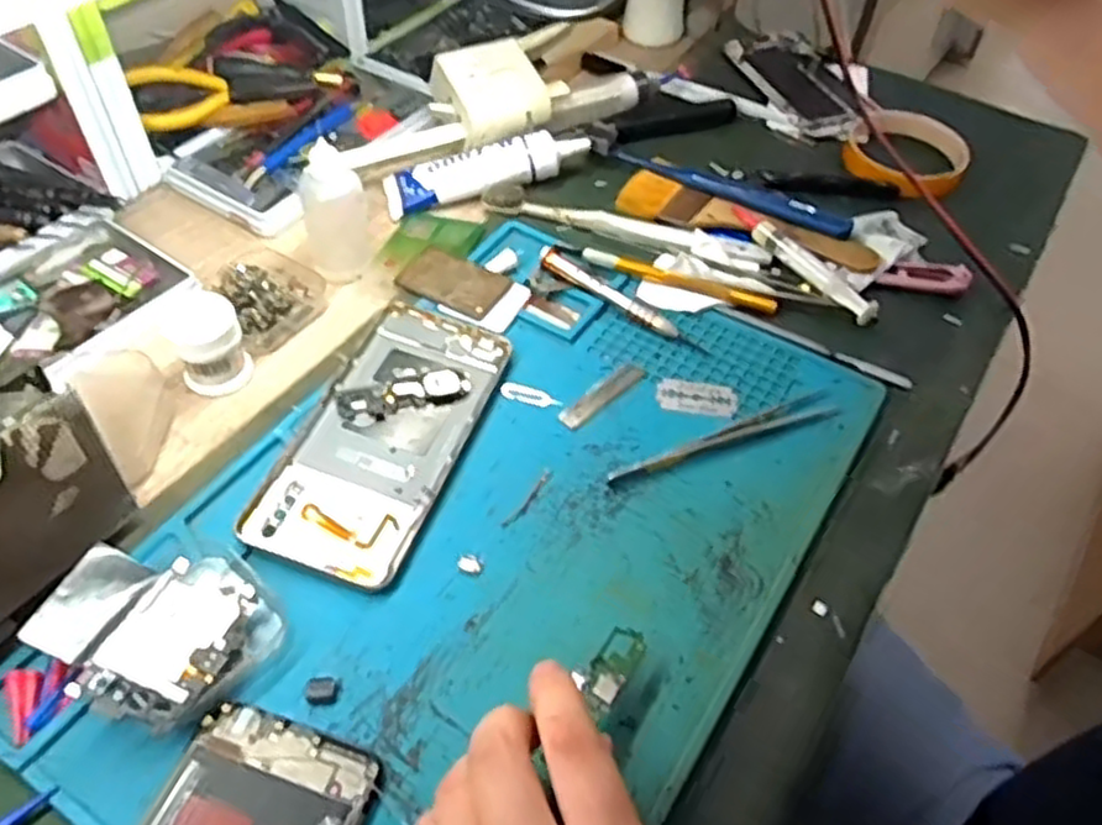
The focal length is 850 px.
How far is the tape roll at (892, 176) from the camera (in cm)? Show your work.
Edges: (840, 154), (971, 154)
Actual span across the line of sight ≈ 9.2 cm
Span in pixels = 971 − 840 = 131 px
Distance = focal length × actual span / span in pixels = 850 × 9.2 / 131 = 59.7 cm
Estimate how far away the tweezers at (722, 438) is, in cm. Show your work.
Edges: (606, 480), (834, 407)
Actual span across the line of sight ≈ 12.2 cm
Span in pixels = √((834 − 606)² + (480 − 407)²) = 239 px
Distance = focal length × actual span / span in pixels = 850 × 12.2 / 239 = 43.4 cm
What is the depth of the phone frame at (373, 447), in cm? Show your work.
Edges: (445, 316), (308, 569)
Actual span across the line of sight ≈ 14.4 cm
Span in pixels = √((445 − 308)² + (569 − 316)²) = 288 px
Distance = focal length × actual span / span in pixels = 850 × 14.4 / 288 = 42.5 cm
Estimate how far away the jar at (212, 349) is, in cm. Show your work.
Edges: (186, 293), (232, 393)
Actual span across the line of sight ≈ 5.8 cm
Span in pixels = √((232 − 186)² + (393 − 293)²) = 110 px
Distance = focal length × actual span / span in pixels = 850 × 5.8 / 110 = 44.8 cm
